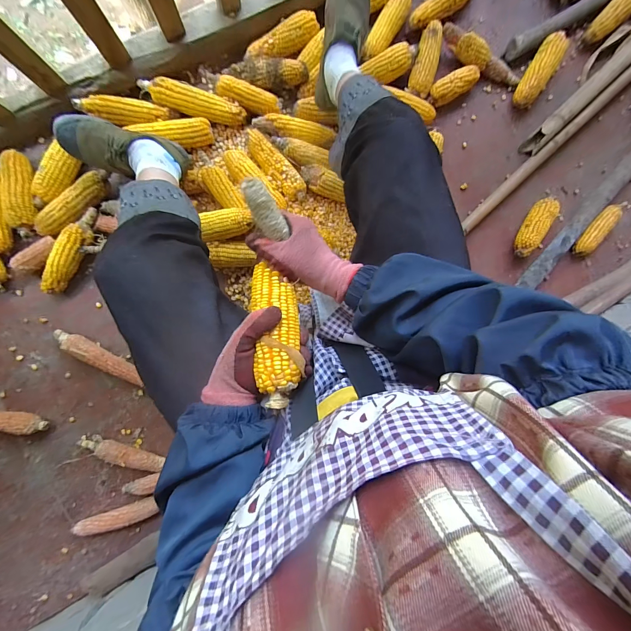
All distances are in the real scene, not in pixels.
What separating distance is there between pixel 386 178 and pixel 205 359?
315mm

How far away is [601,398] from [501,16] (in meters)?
1.075

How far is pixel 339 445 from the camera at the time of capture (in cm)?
21.3

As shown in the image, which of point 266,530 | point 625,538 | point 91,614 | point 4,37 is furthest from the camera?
point 91,614

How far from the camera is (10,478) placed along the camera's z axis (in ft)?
2.291

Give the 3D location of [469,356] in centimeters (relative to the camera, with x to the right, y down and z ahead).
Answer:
(12.9, 3.4, 26.1)

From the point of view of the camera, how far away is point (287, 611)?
0.508ft

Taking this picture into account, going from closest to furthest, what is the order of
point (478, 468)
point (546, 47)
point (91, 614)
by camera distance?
point (478, 468) < point (91, 614) < point (546, 47)

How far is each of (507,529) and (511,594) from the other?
0.107 ft

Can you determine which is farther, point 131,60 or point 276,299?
point 131,60

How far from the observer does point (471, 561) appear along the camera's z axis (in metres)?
0.118

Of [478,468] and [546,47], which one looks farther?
[546,47]

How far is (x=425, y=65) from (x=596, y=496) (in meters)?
0.934

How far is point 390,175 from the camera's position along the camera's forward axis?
385 millimetres

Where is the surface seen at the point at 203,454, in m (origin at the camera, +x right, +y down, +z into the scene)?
(-0.110, 0.137, 0.308)

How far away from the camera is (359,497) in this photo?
0.168m

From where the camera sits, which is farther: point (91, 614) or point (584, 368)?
point (91, 614)

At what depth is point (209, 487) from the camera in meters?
0.307

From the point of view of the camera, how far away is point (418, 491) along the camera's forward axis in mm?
147

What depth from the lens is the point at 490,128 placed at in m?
0.823

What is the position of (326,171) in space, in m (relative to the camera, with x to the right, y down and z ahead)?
(0.025, -0.329, 0.711)

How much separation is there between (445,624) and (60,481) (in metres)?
0.894

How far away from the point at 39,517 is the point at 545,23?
66.53 inches
